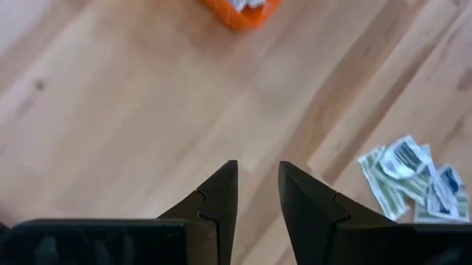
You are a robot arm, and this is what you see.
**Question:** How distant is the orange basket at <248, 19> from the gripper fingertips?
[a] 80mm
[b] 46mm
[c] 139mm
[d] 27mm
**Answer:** [c]

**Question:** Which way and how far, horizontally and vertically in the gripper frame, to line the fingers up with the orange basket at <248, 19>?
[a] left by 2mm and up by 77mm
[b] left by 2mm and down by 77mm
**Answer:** [a]

